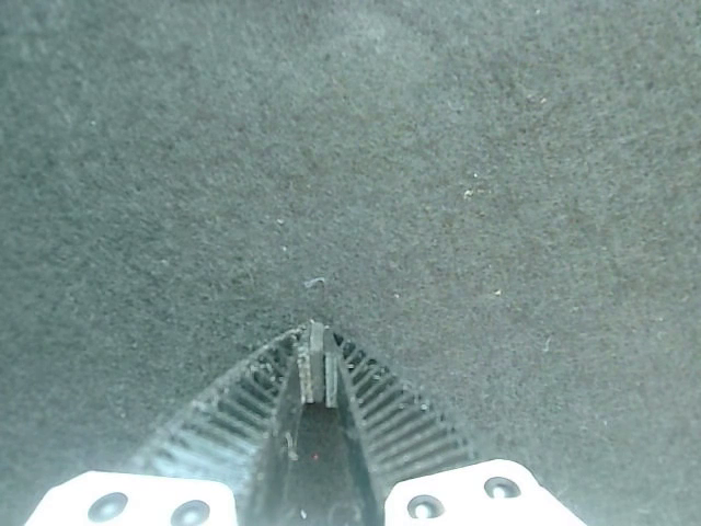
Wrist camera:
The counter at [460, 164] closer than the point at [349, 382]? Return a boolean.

False

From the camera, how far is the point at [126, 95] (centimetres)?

12.1 centimetres.

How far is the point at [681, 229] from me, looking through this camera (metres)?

0.130 metres.

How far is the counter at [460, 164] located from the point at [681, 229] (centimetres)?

6.1 centimetres.

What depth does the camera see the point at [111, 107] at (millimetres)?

121 millimetres.

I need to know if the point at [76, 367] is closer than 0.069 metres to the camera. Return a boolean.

False

